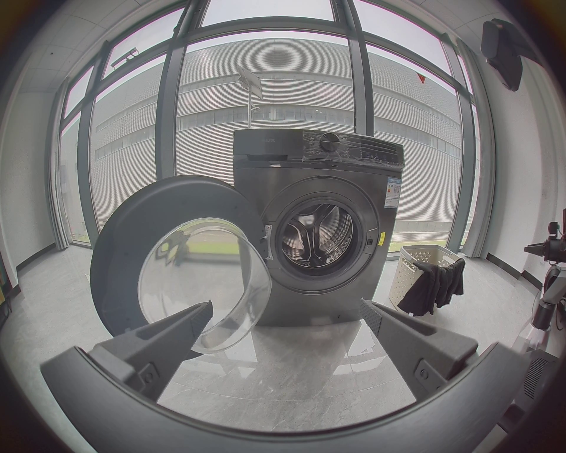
Roughly how far is the spot at pixel (148, 218) from the spot at pixel (331, 324) in the actual scene?
A. 32.6 inches B. 15.9 inches C. 137.7 inches D. 67.0 inches
A.
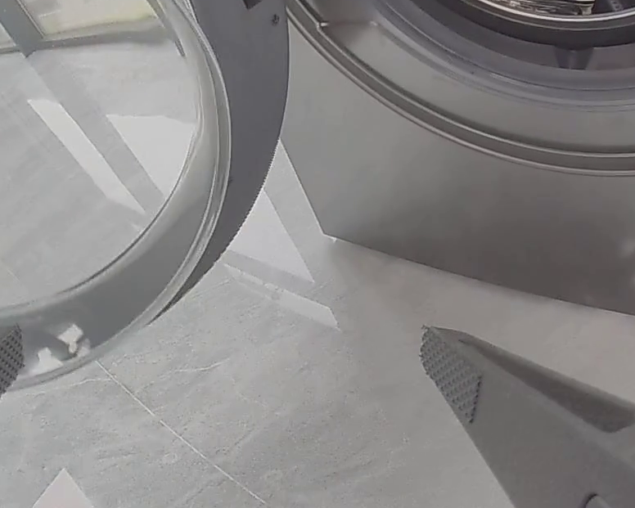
Roughly how far is the spot at pixel (557, 322) from the spot at pixel (113, 438) in the actual scene?
A. 22.6 inches B. 34.9 inches C. 14.6 inches D. 53.8 inches
A.
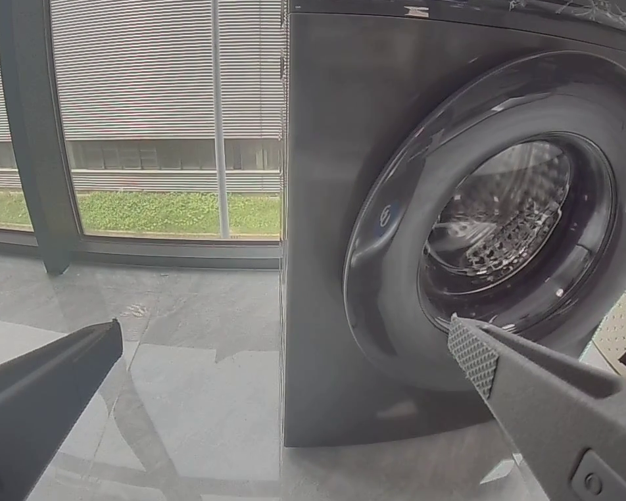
Roughly how far is the spot at pixel (352, 167) from the spot at pixel (587, 127) in the actual scene?
A. 11.0 inches B. 7.4 inches
A.
